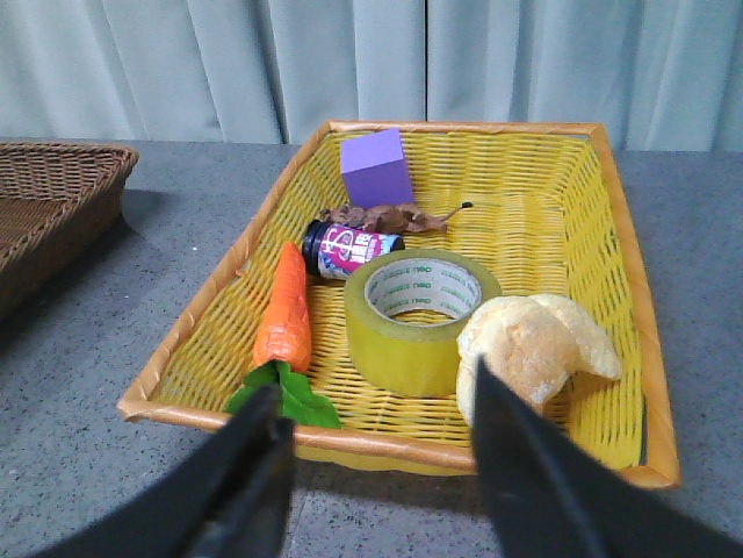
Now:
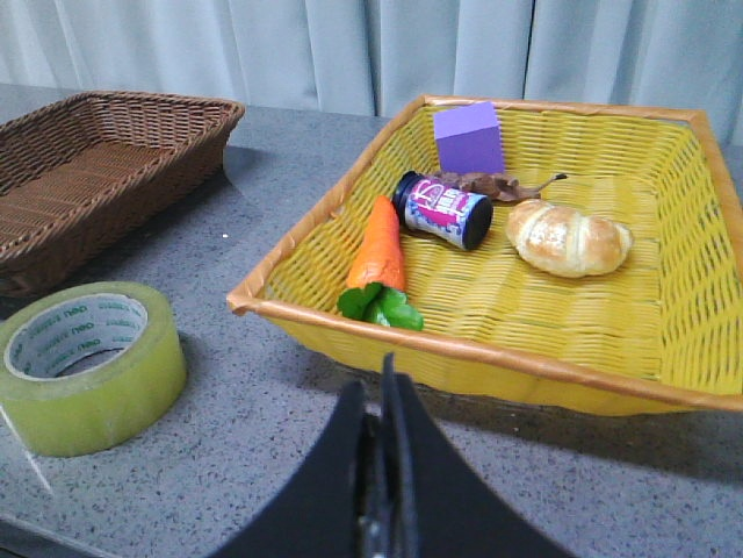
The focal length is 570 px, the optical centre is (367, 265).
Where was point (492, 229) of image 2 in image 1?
hidden
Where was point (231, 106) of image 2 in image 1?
[124, 152]
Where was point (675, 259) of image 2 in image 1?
[581, 288]
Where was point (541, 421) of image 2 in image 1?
[462, 476]
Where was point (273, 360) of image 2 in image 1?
[184, 441]
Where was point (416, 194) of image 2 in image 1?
[326, 243]
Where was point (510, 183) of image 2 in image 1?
[416, 217]
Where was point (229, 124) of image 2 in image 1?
[122, 174]
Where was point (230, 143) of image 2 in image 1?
[129, 187]
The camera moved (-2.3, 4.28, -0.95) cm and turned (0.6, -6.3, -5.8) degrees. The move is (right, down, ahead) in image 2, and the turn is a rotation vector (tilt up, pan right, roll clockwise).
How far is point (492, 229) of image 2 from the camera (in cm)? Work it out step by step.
In image 1: hidden, so can't triangulate
Estimated depth ≈ 51.9 cm
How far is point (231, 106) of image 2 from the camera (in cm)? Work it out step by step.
In image 1: (124, 152)
Lens distortion: small
Corrected for the turn = (124, 152) rotated by (-0.6, 6.3, 5.8) degrees = (207, 142)
Parallax in y = 142 - 106 = 36 px
Pixels from centre = 142 - 265 = -123 px
Depth = (focal length × move down - pixels from centre × move ahead) / parallax = (570 × 4.28 - (-123) × (-0.95)) / 36 = (2439.6 - 116.85) / 36 = 2322.75 / 36 = 64.5 cm
